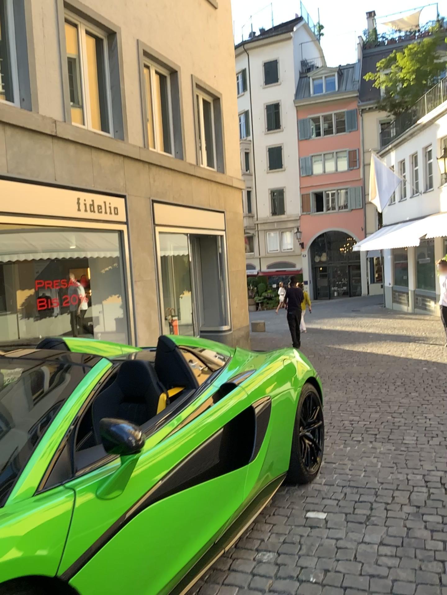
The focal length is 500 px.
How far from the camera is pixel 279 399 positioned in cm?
296

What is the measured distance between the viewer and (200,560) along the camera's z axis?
7.32 ft

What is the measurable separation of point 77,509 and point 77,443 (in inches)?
12.5

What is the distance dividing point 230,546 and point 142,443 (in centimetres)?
102

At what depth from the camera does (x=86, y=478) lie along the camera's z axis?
63.1 inches

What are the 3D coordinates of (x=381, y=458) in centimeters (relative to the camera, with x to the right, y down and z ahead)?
(122, 128, 381)

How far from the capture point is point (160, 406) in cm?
257

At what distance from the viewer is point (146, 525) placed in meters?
1.81

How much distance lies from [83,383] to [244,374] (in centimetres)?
118

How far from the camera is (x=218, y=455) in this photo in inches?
92.6

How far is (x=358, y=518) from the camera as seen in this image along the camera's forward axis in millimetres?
2832

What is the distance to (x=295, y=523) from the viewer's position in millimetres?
2826

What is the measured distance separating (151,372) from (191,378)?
263mm

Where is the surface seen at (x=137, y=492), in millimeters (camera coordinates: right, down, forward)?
(-303, 719, 1764)

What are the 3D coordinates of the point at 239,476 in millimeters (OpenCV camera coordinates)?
(87, 939, 2506)

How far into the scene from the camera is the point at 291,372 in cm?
325
